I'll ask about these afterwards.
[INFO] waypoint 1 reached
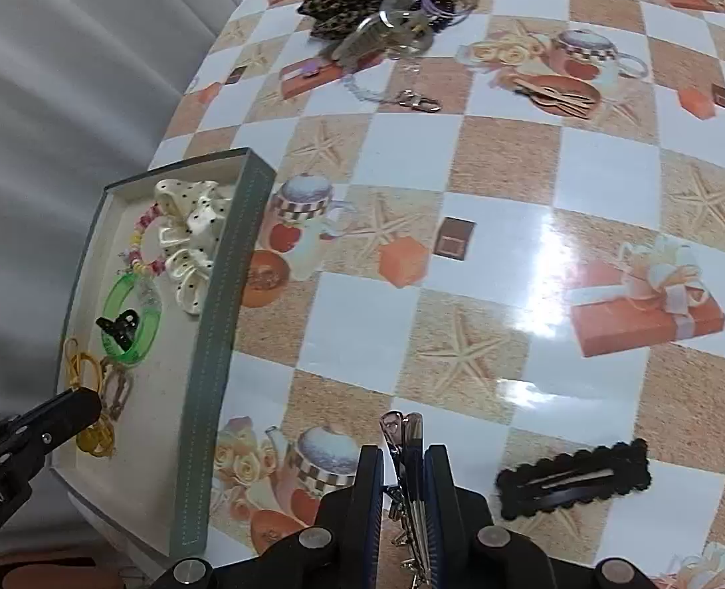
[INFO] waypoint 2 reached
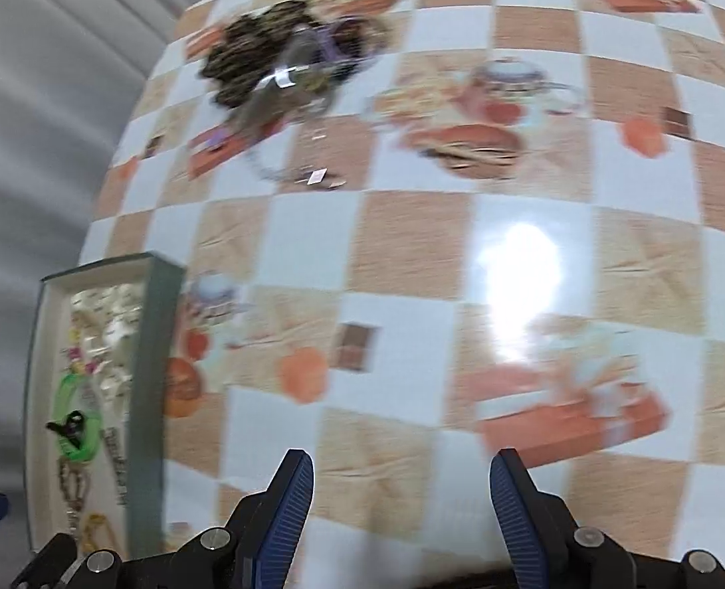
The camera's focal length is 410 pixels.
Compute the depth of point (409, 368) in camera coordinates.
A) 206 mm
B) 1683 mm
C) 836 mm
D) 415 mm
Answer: A
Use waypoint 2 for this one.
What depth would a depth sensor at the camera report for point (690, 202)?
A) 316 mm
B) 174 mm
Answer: B
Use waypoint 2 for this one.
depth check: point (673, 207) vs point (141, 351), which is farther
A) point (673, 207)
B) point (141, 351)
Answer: B
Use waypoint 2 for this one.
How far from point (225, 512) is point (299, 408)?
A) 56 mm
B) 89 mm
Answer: B
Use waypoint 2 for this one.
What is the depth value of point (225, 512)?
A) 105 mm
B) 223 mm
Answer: B
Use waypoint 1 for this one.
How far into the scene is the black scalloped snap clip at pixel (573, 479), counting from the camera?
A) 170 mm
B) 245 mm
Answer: A
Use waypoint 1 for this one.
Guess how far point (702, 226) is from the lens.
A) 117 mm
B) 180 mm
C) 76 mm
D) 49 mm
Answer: B
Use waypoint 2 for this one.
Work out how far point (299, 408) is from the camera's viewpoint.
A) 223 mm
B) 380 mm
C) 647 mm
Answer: A
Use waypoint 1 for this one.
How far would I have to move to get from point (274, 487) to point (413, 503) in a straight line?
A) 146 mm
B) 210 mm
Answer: A
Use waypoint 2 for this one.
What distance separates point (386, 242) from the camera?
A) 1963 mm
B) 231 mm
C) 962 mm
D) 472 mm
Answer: B
